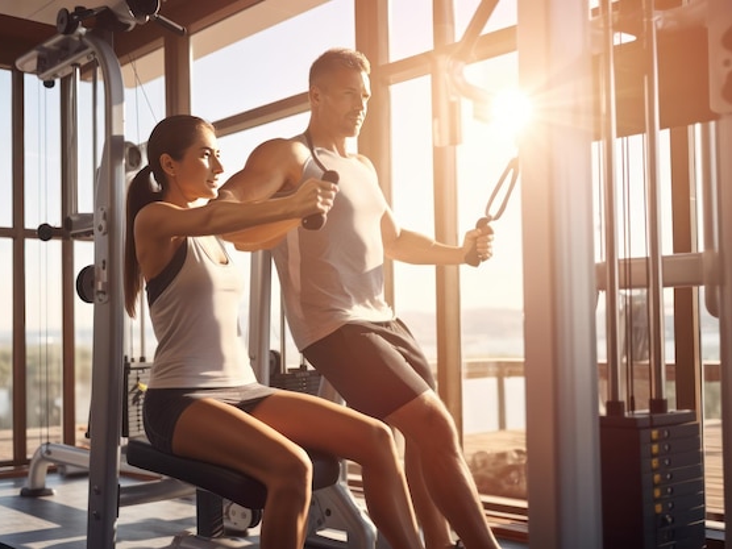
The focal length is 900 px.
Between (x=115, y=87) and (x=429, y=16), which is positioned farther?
(x=429, y=16)

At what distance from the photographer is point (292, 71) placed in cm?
419

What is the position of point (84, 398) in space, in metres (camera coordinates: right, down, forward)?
(-1.72, 0.76, 5.53)

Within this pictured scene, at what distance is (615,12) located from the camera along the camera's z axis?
137 centimetres

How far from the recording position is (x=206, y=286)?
2.00m

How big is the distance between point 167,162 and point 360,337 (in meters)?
0.64

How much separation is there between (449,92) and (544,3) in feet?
0.86

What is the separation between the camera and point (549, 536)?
113 cm

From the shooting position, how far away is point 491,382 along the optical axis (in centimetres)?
404

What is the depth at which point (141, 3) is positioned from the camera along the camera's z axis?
279cm

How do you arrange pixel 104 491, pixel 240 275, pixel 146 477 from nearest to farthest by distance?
pixel 240 275 → pixel 104 491 → pixel 146 477

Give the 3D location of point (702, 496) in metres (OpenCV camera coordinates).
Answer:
(0.48, 0.31, 1.27)

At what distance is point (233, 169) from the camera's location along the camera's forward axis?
184 inches

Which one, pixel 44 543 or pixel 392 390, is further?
pixel 44 543

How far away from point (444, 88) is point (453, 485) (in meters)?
0.82

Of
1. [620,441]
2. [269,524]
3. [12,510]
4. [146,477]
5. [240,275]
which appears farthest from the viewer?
[146,477]

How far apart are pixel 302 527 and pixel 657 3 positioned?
2.01 meters

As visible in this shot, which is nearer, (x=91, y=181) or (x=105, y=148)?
(x=105, y=148)

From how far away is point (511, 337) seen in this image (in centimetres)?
362

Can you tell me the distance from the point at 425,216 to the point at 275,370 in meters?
0.95

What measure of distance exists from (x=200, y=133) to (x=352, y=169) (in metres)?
0.37

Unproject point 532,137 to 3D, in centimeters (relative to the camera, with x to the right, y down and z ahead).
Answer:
(22, -18, 119)

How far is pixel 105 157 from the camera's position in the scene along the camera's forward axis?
287 centimetres
